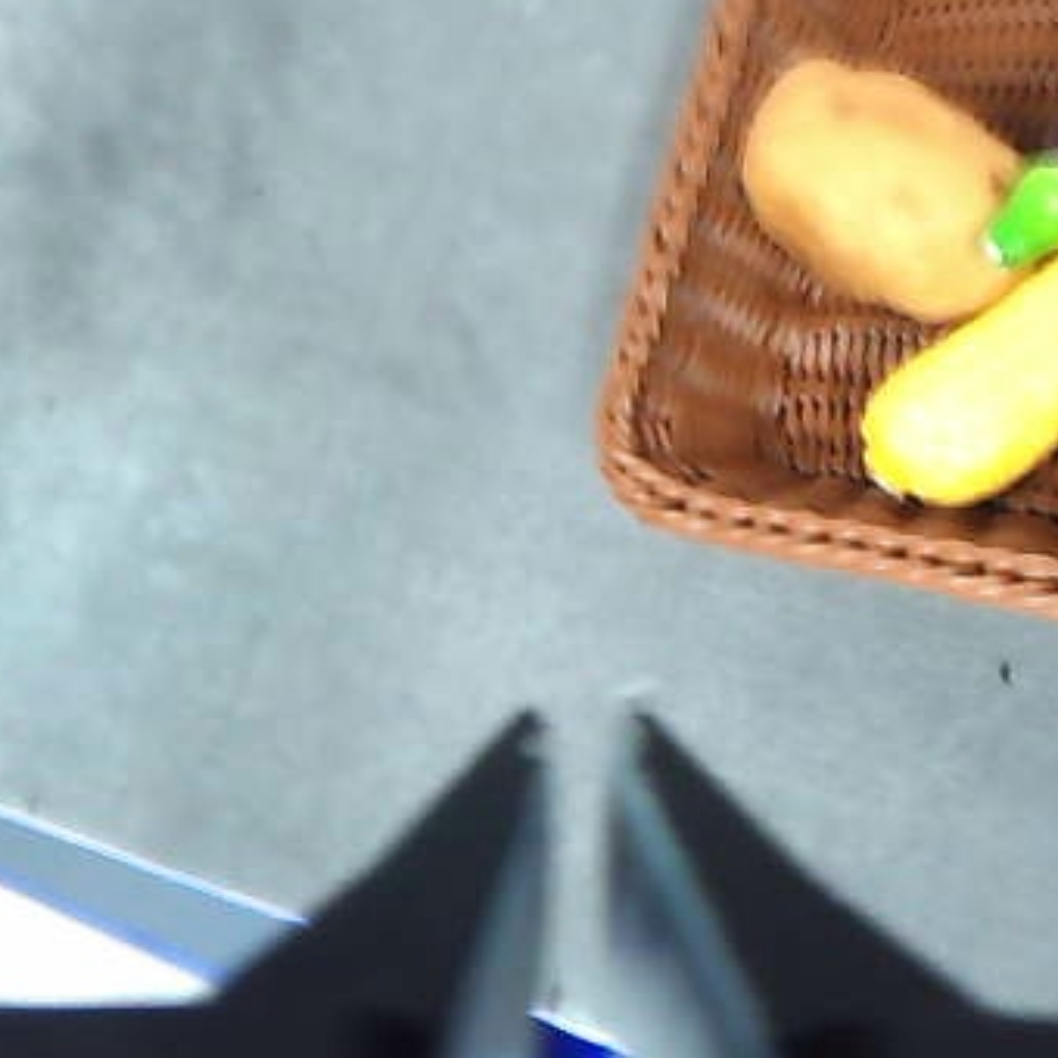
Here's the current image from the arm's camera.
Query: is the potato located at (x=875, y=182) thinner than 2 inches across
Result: No.
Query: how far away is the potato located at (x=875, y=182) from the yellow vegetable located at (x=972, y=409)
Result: 2.6 inches.
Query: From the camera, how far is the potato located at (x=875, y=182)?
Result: 14.6 inches.
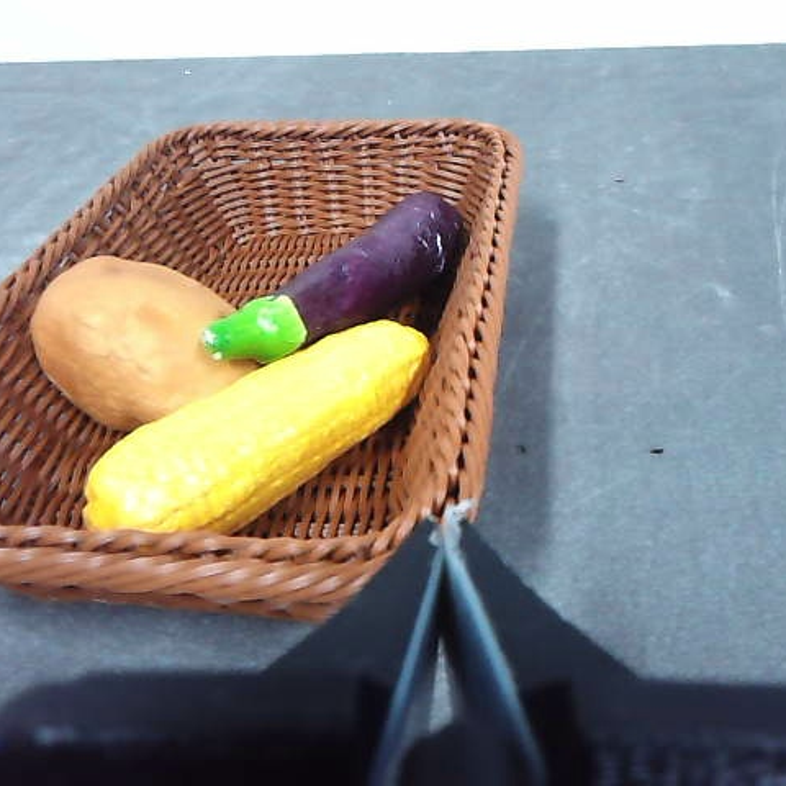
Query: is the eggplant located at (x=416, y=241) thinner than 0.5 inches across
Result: No.
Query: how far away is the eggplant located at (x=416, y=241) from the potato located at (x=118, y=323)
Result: 4.9 inches.
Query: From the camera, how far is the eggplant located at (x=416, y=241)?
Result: 12.3 inches.
